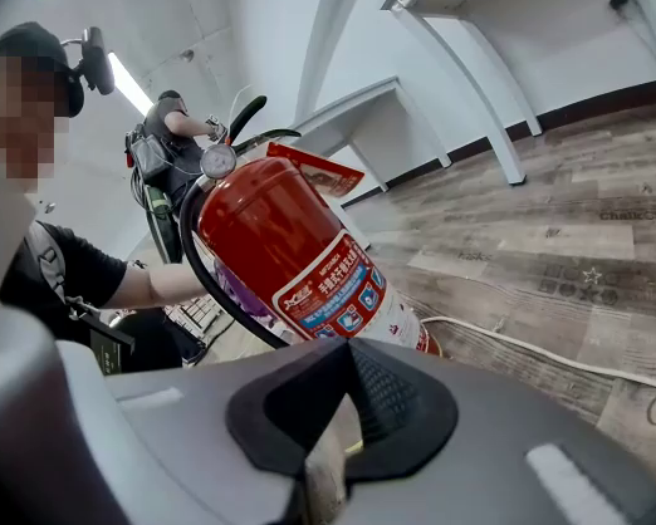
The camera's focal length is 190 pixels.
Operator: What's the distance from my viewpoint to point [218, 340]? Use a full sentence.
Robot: Along the camera's viewing axis, point [218, 340] is 185.6 centimeters out.
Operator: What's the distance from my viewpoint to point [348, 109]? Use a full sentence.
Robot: Along the camera's viewing axis, point [348, 109] is 86.0 centimeters out.
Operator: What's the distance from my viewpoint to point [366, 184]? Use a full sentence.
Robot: Along the camera's viewing axis, point [366, 184] is 223.8 centimeters out.
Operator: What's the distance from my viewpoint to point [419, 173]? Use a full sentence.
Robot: Along the camera's viewing axis, point [419, 173] is 140.9 centimeters out.
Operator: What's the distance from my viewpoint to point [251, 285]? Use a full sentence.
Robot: Along the camera's viewing axis, point [251, 285] is 17.0 centimeters out.
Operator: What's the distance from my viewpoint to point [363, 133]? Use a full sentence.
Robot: Along the camera's viewing axis, point [363, 133] is 154.4 centimeters out.
